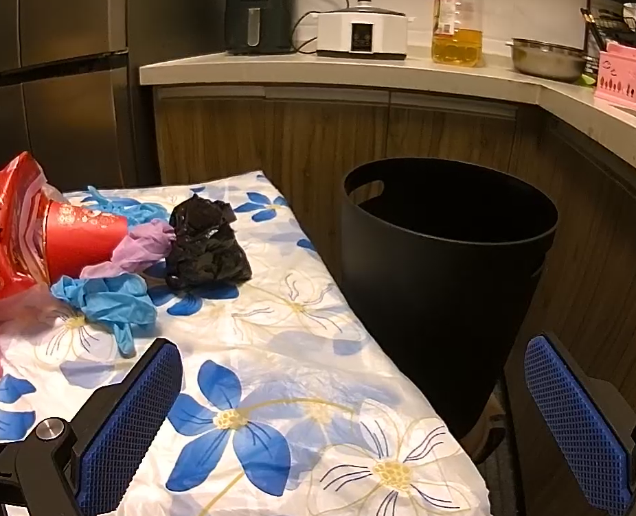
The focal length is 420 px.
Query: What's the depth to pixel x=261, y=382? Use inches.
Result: 10.9 inches.
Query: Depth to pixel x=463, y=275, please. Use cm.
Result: 31.9 centimeters.
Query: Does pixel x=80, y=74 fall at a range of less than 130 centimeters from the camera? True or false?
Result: True.
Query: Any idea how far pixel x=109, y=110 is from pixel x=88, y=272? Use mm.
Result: 754 millimeters.
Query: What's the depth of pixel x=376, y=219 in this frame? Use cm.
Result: 33.7 centimeters.
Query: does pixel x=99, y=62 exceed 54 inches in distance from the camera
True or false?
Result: False.
